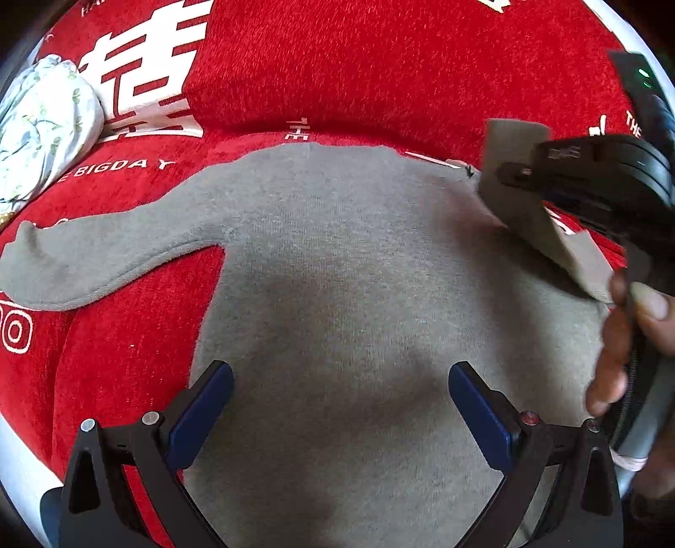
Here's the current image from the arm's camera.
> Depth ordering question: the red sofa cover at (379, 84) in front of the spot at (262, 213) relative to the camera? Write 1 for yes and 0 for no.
0
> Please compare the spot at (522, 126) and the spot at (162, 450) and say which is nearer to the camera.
The spot at (162, 450)
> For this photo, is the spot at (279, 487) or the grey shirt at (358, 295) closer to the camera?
The spot at (279, 487)
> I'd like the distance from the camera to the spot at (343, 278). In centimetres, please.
16.3 cm
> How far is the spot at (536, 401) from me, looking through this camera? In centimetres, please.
13.1 cm
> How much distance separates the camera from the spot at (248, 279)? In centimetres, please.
14.7 cm
